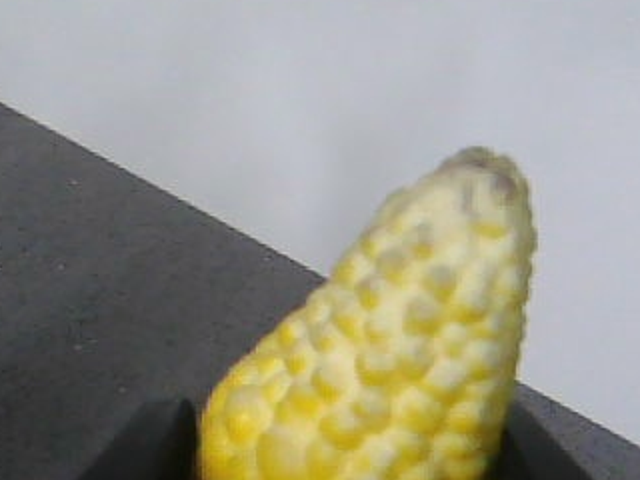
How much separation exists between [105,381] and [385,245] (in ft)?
1.913

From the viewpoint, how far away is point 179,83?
708mm

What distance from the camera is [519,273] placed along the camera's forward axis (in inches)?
3.84

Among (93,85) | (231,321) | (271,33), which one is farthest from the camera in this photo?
(93,85)

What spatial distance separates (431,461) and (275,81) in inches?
22.40

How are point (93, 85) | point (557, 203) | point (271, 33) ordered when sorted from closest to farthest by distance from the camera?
point (557, 203) < point (271, 33) < point (93, 85)

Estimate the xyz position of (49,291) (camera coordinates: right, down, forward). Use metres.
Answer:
(-0.192, 0.036, 0.712)

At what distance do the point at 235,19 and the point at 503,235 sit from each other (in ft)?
1.864

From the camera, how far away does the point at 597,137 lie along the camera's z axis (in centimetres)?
52.5

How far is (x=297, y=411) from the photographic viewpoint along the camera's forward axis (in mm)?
99

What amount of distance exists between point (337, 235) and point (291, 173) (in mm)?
54

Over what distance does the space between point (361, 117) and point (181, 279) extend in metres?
0.194

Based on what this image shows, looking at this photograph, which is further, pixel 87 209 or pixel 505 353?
pixel 87 209

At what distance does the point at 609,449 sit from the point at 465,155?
1.871 ft

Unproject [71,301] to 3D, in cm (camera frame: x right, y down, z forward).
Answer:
(-17.5, 4.3, 70.6)

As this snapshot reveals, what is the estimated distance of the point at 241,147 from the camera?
0.706 m

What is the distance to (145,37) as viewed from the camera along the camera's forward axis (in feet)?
2.309

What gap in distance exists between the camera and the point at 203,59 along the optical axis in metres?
0.681

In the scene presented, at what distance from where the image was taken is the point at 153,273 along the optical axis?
2.388ft

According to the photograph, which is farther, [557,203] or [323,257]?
[323,257]

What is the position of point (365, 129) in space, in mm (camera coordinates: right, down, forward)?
(29, -71, 625)

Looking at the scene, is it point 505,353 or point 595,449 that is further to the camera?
point 595,449

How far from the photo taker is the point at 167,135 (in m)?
0.752
